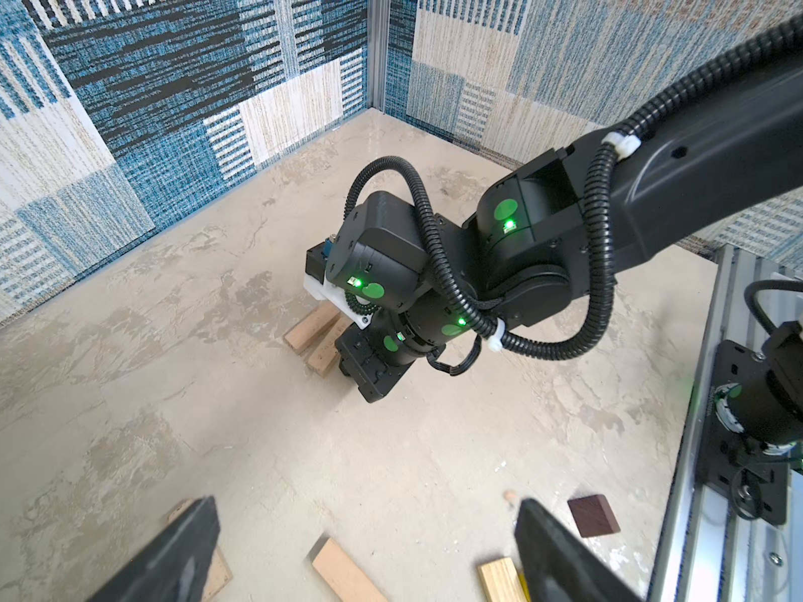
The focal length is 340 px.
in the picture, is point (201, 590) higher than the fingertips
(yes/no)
No
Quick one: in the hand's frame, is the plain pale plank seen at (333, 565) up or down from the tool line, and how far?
Down by 0.243 m
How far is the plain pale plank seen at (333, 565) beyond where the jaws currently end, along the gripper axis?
~0.100 m
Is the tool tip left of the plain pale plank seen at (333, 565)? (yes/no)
No
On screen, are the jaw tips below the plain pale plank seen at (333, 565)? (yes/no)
No
